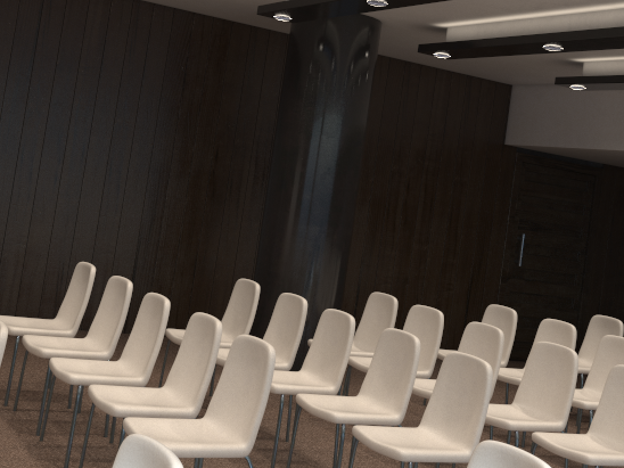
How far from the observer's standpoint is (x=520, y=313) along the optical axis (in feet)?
39.7

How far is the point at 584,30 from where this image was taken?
7.04 m

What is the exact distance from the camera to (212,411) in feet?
15.6

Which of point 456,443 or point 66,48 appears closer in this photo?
point 456,443

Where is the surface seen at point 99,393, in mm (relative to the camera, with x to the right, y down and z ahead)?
(-1044, 777, 4957)

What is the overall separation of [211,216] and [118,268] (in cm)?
106

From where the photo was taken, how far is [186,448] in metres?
4.26

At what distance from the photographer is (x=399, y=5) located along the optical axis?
21.9 feet

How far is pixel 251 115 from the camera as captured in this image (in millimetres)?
9966

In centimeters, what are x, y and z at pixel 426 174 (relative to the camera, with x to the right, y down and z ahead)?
(125, -66, 1117)

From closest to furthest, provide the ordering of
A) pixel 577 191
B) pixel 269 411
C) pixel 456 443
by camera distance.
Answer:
pixel 456 443, pixel 269 411, pixel 577 191

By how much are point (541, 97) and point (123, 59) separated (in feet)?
15.7

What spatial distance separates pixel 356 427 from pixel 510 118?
7.18 metres

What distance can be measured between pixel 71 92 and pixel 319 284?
2.87m

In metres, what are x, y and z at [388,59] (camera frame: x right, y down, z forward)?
(0.83, -1.88, 10.75)

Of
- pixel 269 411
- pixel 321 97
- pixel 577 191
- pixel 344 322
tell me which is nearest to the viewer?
pixel 344 322

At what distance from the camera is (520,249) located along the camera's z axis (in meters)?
11.9

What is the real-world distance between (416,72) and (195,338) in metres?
6.42

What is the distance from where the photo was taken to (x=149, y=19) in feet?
30.4

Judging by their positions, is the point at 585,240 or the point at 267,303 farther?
the point at 585,240

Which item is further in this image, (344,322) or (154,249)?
(154,249)

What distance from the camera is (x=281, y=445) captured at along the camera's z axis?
21.2 ft

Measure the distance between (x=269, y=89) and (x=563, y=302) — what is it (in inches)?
187
